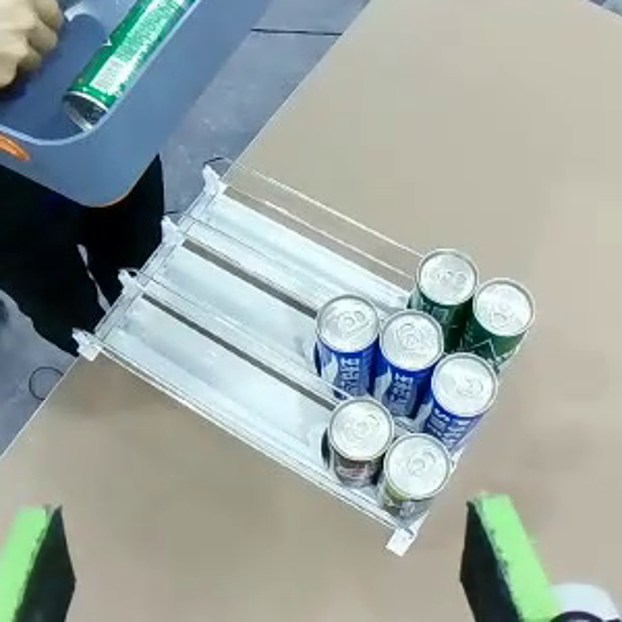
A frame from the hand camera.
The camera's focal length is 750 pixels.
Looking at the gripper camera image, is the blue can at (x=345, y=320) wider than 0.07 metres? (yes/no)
No
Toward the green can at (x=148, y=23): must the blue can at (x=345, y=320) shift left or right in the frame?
Left
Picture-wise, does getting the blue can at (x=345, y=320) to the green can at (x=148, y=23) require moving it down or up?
Up
